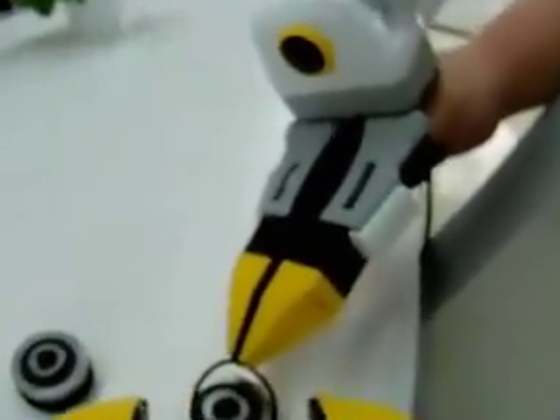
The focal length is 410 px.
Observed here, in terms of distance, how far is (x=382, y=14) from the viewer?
0.161 metres

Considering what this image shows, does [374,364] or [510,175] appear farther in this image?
[510,175]

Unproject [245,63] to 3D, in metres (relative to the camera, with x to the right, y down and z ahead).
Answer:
(-0.047, -0.220, 0.592)

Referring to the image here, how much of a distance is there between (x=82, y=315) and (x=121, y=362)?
4.2 cm

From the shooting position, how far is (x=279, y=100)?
0.488 meters

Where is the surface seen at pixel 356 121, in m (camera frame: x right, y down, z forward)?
(0.039, -0.044, 0.204)

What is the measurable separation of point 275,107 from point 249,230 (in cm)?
21.8

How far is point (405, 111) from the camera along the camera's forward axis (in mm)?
182

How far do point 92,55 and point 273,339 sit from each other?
64.1cm

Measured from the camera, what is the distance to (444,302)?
11.38 inches

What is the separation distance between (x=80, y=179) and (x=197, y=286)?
16.2 centimetres

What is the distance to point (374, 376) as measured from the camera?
0.210 m

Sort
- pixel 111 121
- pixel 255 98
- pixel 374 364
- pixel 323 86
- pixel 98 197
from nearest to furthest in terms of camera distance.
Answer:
pixel 323 86 < pixel 374 364 < pixel 98 197 < pixel 111 121 < pixel 255 98

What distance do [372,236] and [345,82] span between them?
0.069m

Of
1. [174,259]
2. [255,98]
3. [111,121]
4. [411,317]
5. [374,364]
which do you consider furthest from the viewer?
[255,98]

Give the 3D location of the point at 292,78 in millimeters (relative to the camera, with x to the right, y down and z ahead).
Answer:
(7, -63, 191)

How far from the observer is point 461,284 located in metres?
0.279

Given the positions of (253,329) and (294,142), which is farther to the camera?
(294,142)

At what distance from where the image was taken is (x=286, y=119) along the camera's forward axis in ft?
1.458

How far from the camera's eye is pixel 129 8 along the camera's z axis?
3.165ft

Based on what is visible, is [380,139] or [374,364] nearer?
[380,139]

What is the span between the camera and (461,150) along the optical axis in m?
0.222

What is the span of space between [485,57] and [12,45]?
2.902 ft
